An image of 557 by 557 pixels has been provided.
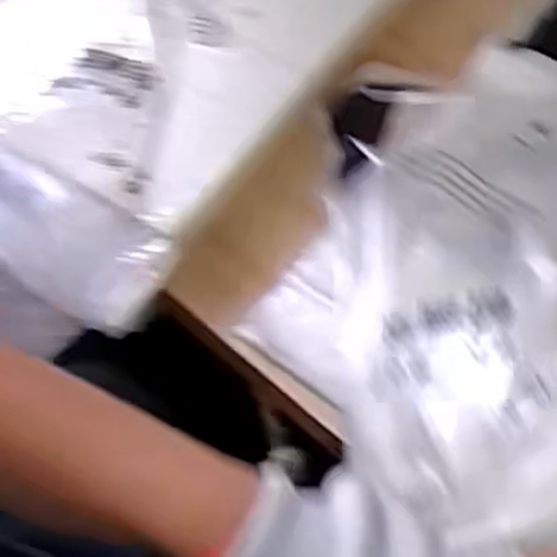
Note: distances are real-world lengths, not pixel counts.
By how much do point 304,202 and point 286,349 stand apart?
116 mm

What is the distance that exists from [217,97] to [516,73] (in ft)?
0.792

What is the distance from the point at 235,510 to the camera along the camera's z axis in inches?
15.47

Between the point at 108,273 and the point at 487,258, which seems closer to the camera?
the point at 487,258

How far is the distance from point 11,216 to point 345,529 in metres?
0.370

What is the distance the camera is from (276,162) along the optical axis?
70.2 centimetres

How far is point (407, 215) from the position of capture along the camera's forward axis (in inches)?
22.69

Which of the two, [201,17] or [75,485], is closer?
[75,485]

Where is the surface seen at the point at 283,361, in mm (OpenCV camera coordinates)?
(5, 59, 628)

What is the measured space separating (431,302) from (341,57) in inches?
11.12

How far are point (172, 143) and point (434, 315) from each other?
26.0 centimetres

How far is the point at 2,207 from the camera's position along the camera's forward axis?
25.68 inches

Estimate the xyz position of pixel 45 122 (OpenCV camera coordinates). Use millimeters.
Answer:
(-164, -112, 666)

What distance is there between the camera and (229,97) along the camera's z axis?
68.4 cm

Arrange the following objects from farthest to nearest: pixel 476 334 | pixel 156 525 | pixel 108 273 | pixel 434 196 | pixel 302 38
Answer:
pixel 302 38 → pixel 108 273 → pixel 434 196 → pixel 476 334 → pixel 156 525

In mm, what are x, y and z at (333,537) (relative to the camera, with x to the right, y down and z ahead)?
(25, 113, 387)

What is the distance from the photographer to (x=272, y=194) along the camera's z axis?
0.686 metres

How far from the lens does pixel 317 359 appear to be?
24.65 inches

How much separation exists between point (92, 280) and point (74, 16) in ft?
0.791

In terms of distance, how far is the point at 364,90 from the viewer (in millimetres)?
680

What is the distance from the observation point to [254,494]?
39.8cm

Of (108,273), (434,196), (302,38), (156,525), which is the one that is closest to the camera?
(156,525)

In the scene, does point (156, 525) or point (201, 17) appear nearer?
point (156, 525)
